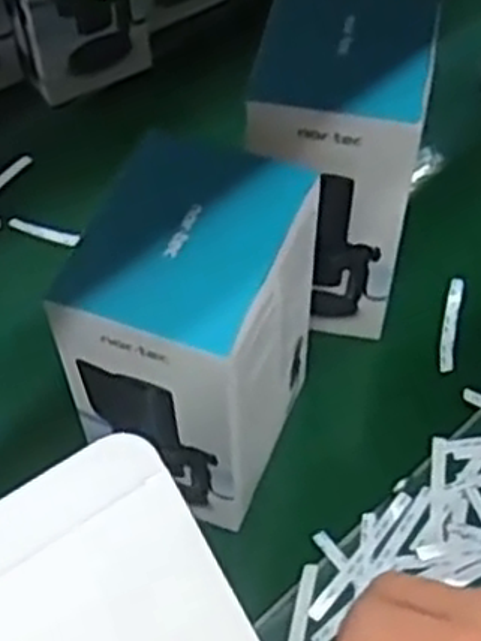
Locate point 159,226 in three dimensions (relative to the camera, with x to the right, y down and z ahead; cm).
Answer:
(-4.8, -5.4, 58.3)

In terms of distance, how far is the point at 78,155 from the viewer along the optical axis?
954 millimetres

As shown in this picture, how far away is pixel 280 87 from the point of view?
0.66m

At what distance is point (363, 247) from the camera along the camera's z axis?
72.9 centimetres

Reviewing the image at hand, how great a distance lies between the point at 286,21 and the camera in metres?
0.69

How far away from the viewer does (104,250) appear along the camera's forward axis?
0.57 meters

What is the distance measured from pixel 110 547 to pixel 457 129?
2.722 ft

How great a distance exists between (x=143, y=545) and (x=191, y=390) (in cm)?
19.4

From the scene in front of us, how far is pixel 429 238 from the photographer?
1159 mm

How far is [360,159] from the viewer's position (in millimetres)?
664

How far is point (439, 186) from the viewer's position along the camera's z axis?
3.702ft

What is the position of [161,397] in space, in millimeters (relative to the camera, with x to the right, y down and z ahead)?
(-49, 48, 591)

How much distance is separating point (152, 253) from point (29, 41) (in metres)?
0.45

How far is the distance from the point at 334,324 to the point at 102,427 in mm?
239

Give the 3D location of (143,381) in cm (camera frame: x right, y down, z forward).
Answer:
(-5.9, 3.7, 58.6)

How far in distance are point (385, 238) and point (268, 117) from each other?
13.4cm

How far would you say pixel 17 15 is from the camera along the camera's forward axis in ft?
3.06
